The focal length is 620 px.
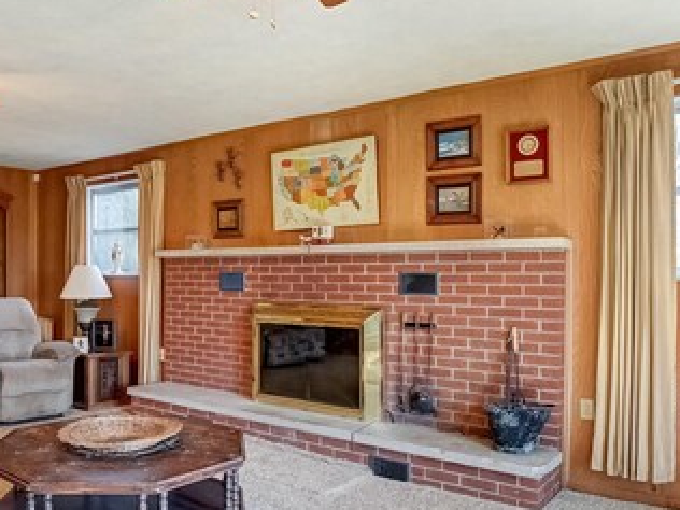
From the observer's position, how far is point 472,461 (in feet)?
11.0

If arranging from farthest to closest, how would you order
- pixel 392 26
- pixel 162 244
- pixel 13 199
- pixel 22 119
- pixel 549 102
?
pixel 13 199
pixel 162 244
pixel 22 119
pixel 549 102
pixel 392 26

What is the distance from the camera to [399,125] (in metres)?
4.27

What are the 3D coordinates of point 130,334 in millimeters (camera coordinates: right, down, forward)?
(-2059, 778, 5823)

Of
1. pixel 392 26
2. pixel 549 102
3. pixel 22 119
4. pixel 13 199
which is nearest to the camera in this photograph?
pixel 392 26

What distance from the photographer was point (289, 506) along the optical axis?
10.1ft

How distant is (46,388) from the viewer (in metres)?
4.73

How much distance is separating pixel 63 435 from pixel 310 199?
2.56 m

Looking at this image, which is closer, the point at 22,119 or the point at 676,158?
the point at 676,158

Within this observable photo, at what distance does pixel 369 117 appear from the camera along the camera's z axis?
441cm

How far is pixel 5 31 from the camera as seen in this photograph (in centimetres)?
286

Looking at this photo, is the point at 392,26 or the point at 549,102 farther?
the point at 549,102

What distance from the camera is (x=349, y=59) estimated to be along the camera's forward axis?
349 centimetres

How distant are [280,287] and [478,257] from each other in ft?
4.97

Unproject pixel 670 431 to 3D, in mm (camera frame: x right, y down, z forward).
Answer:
(1600, 878, 3308)

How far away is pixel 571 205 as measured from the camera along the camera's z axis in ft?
12.1

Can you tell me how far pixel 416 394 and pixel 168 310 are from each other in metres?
2.40

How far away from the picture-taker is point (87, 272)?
545 centimetres

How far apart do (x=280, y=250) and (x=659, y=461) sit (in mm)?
2588

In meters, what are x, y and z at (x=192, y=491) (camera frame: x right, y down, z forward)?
(-0.71, 1.13, 2.88)

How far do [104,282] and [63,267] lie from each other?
119 cm

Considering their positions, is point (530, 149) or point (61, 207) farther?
point (61, 207)

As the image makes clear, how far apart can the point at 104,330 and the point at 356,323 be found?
2.84 metres
